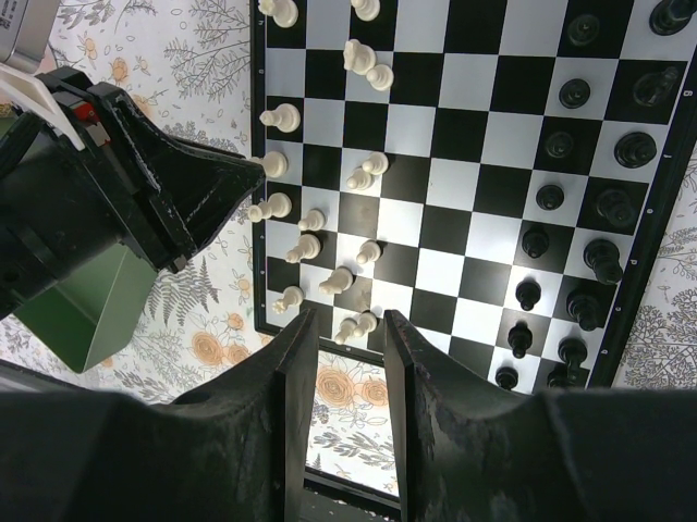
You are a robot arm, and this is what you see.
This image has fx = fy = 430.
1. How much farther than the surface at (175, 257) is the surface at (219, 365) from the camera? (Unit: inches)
8.5
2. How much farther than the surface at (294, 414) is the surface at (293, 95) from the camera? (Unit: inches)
8.1
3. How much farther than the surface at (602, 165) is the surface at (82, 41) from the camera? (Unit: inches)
5.4
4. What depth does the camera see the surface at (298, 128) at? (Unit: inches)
12.3
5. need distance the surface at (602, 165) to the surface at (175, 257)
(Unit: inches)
9.8
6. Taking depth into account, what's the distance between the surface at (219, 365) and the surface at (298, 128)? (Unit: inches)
10.6
